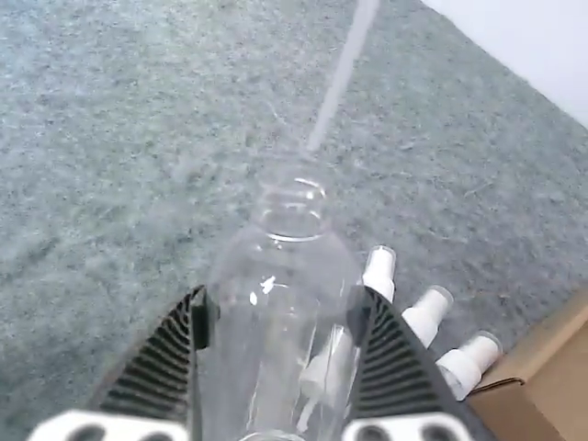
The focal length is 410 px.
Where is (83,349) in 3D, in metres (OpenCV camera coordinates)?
(-0.123, 0.072, 0.233)

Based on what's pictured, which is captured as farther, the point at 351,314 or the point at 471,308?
the point at 471,308

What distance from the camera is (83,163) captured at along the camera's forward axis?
0.29 meters

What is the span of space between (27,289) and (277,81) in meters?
0.26

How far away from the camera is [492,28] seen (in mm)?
458

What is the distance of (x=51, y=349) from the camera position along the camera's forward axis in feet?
0.75

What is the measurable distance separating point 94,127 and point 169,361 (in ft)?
0.88

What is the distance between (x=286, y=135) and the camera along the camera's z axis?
0.35 metres

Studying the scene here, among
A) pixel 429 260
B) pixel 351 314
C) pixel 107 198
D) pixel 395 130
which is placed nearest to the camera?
pixel 351 314

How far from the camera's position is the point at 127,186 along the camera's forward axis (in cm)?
29.1

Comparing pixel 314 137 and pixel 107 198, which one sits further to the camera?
pixel 314 137

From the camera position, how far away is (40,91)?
0.32m

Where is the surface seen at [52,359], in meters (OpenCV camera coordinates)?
(-0.137, 0.076, 0.228)

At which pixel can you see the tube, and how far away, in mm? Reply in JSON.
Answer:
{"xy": [338, 78], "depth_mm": 399}

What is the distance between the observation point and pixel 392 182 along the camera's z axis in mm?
355

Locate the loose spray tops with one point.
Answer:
[427,312]

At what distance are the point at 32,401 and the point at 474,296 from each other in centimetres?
29.5

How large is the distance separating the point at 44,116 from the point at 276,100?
0.18 meters

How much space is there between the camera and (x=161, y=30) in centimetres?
37.8
